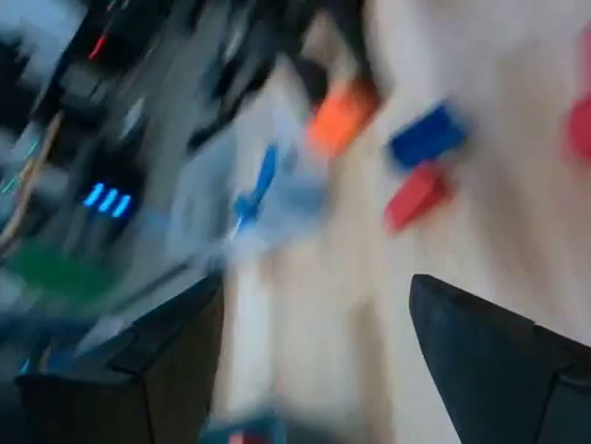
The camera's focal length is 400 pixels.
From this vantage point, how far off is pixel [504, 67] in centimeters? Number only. 33.8
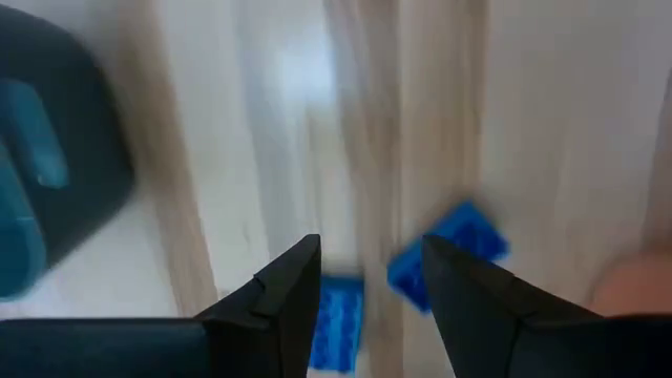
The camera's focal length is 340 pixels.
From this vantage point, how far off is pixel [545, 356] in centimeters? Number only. 5.2
